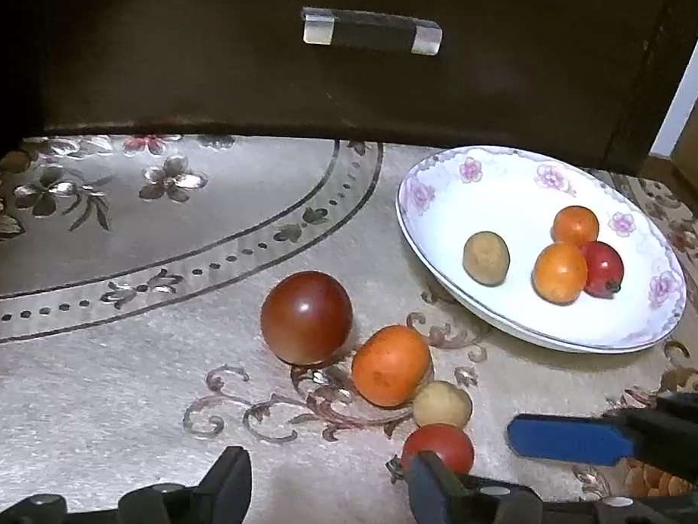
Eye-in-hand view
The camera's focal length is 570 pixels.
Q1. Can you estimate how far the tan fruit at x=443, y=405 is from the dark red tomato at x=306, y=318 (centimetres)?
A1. 6.8

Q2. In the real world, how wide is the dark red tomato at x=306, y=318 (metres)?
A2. 0.040

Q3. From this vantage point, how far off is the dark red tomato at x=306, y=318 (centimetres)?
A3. 23.7

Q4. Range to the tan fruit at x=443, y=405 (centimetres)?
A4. 22.9

